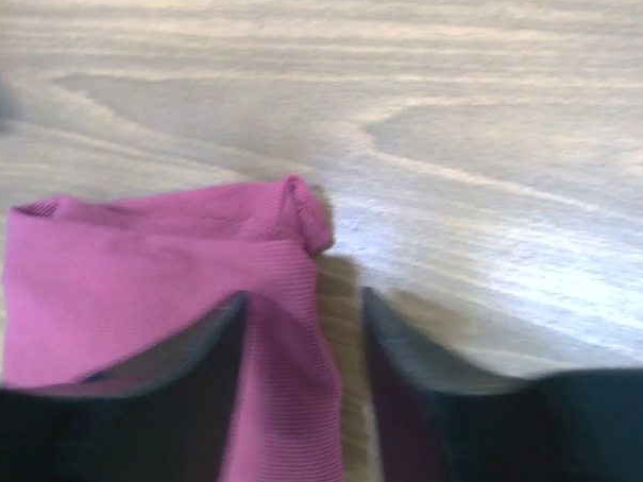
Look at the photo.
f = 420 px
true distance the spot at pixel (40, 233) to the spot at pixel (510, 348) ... 208mm
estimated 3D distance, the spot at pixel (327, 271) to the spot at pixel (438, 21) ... 118mm
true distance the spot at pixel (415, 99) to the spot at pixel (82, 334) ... 177mm
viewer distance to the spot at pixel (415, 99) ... 180mm
